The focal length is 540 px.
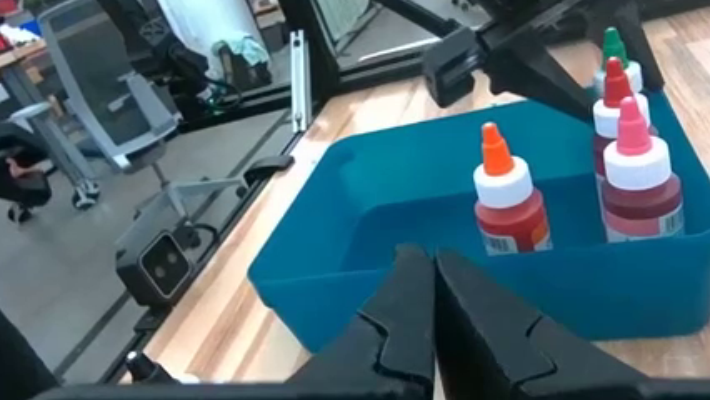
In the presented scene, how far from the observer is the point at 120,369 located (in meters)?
0.413

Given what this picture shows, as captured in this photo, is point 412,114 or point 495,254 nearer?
point 495,254

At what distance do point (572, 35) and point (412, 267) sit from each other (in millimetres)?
679

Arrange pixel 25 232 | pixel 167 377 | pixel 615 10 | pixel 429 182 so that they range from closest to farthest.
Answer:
pixel 167 377
pixel 615 10
pixel 429 182
pixel 25 232

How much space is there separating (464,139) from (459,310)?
35.8 centimetres

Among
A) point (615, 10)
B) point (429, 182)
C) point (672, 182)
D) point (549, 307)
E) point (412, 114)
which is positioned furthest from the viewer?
point (412, 114)

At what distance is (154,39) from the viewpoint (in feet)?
2.712

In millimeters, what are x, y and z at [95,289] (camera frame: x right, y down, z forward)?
(-1136, 390, 2444)

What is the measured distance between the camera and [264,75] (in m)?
4.425

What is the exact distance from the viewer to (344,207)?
1.489 feet

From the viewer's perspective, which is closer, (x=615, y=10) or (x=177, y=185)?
(x=615, y=10)

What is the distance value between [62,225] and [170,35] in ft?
9.490

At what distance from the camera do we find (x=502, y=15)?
1.085ft

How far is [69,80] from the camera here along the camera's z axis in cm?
225.2

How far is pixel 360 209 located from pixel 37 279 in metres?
2.822

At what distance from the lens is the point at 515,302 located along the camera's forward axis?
7.9 cm

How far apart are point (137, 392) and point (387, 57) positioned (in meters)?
0.821

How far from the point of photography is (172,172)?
3394 millimetres

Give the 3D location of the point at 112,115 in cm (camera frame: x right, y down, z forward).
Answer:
(-104.2, -36.4, 235.9)

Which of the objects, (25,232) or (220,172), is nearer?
(220,172)

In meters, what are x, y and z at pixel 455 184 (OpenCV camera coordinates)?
(0.084, -0.013, 0.447)

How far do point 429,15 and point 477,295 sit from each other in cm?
70.1

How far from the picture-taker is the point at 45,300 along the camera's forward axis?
99.25 inches
